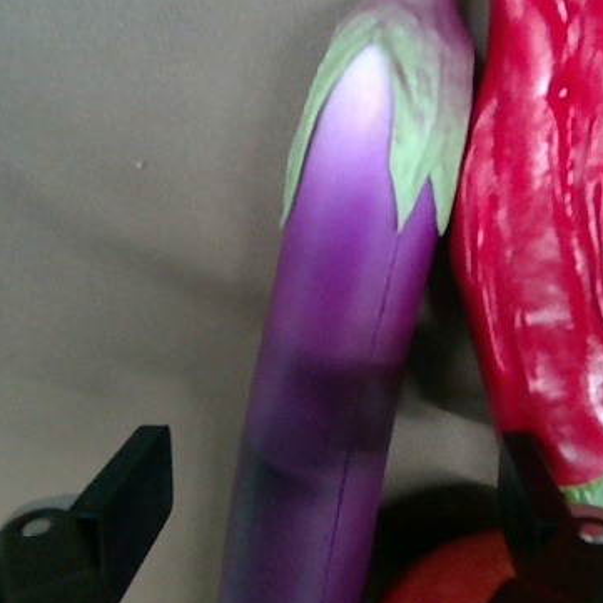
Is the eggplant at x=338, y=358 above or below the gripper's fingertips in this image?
above
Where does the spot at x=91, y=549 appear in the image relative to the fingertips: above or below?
below
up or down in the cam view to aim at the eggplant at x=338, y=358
up
